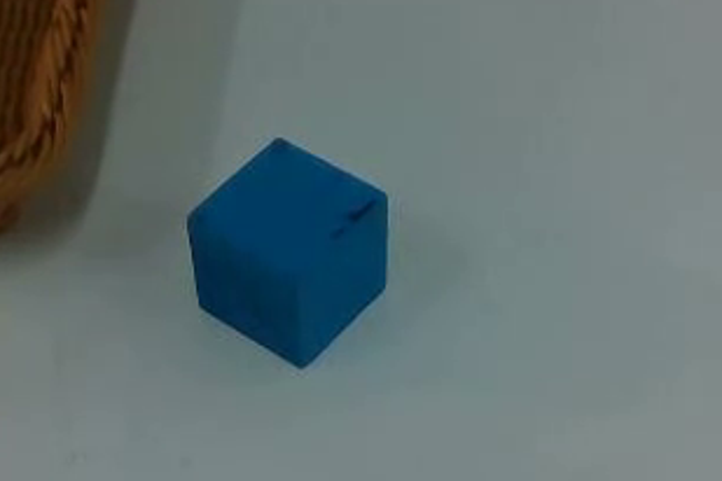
[request] Let's figure out how wide the blue cube seen at (290,248) is.
[1] 72 millimeters
[2] 153 millimeters
[3] 327 millimeters
[reply] 1
[request] Distance of the blue cube seen at (290,248) from the lens?
[1] 81 millimeters
[2] 468 millimeters
[3] 261 millimeters
[4] 146 millimeters
[reply] 2
